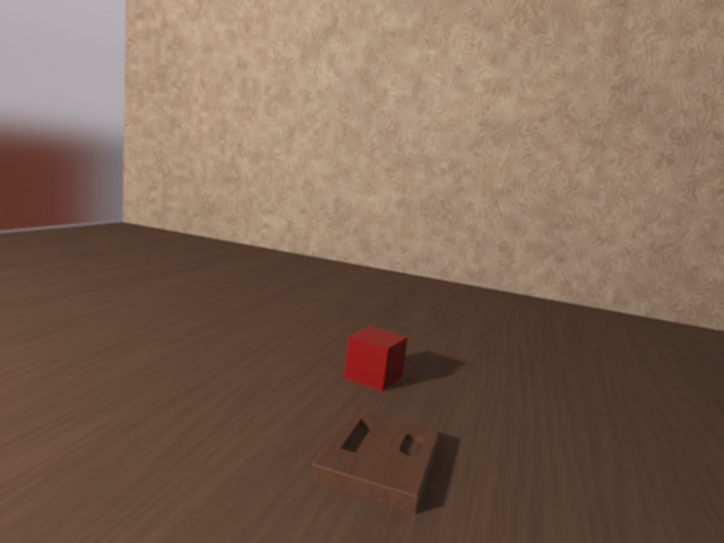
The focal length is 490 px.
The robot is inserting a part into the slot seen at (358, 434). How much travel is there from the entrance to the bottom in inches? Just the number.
0.2
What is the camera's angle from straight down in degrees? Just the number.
78
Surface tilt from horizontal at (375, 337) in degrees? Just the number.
1
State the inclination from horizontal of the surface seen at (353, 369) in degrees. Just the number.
90
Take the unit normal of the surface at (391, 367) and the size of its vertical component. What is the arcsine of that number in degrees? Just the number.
0
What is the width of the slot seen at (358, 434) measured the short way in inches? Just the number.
0.3
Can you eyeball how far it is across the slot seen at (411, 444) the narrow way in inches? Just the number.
0.4
